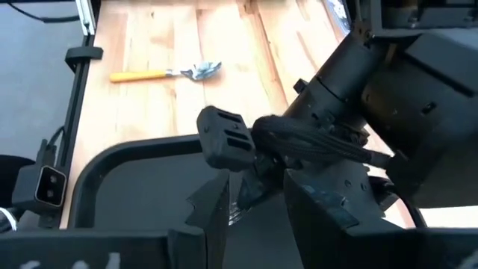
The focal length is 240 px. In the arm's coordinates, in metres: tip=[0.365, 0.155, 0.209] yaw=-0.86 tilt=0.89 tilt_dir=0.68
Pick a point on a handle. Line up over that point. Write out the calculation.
Handle: at (123, 77)
Spot straight below the gripper: (239, 239)
Error right in the image ≈ -0.199 m
Error up in the image ≈ 0.255 m
Image right, in the arm's axes = (cos(yaw), sin(yaw)) = (cos(-0.86), sin(-0.86)) = (0.652, -0.758)
Image up, in the arm's axes = (-sin(yaw), cos(yaw)) = (0.758, 0.652)
Move = error right × image right + error up × image up = -0.199 × (0.652, -0.758) + 0.255 × (0.758, 0.652) = (0.064, 0.317) m
New position = tip + move = (0.365, 0.155) + (0.064, 0.317) = (0.429, 0.472) m
Length of the move = √(0.064² + 0.317²) = 0.323 m
Already lined up (within 0.02 m)? 0.323 ≥ 0.02, so no
